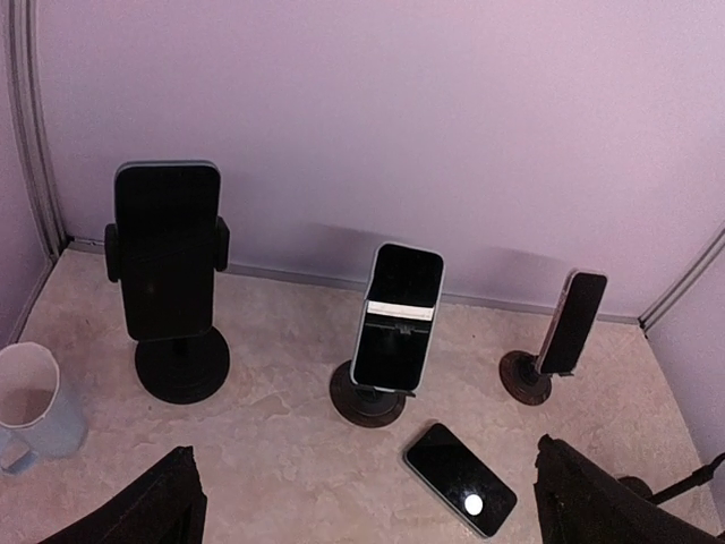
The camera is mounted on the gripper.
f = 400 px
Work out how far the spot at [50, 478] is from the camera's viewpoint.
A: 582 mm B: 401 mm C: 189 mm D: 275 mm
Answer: D
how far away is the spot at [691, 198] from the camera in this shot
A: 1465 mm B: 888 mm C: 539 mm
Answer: C
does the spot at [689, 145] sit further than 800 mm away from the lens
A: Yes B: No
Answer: B
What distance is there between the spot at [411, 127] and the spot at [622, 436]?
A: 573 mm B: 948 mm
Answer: A
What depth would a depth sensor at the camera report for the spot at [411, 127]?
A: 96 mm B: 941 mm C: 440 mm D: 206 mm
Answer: C
